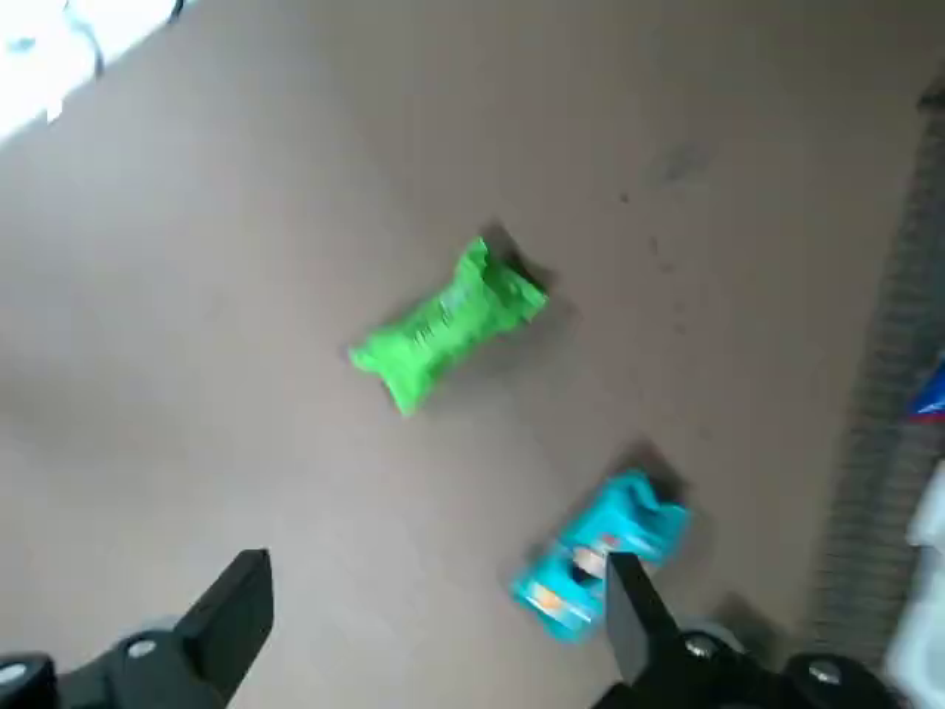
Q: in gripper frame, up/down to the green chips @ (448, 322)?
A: 5.3 centimeters up
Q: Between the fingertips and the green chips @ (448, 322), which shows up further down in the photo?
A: the fingertips
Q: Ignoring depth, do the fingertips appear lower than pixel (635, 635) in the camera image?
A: no
